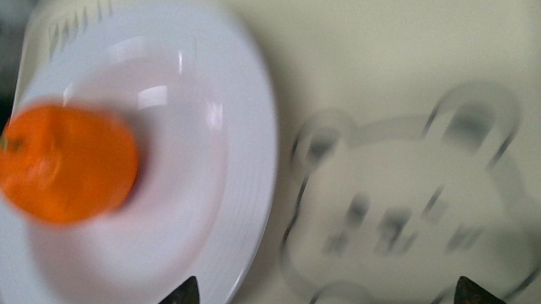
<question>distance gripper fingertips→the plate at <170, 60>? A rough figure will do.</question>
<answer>19 centimetres</answer>
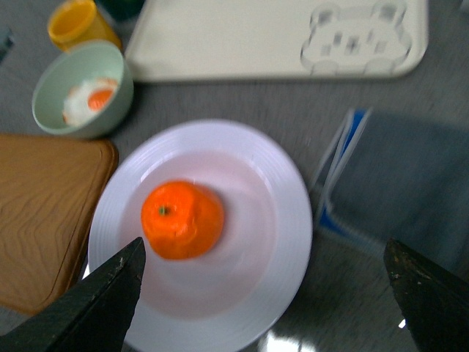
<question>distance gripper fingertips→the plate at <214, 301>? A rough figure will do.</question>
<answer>18 centimetres</answer>
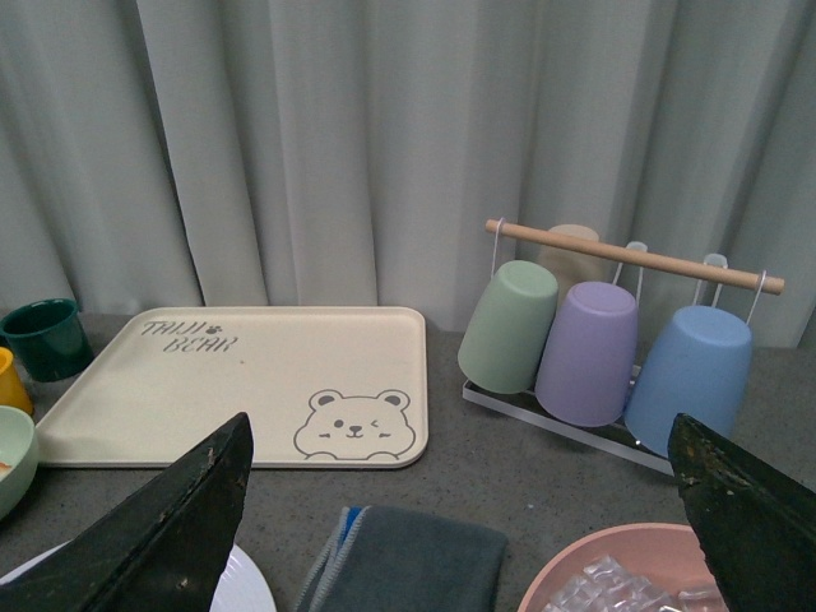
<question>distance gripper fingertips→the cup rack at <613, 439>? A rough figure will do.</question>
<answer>42 centimetres</answer>
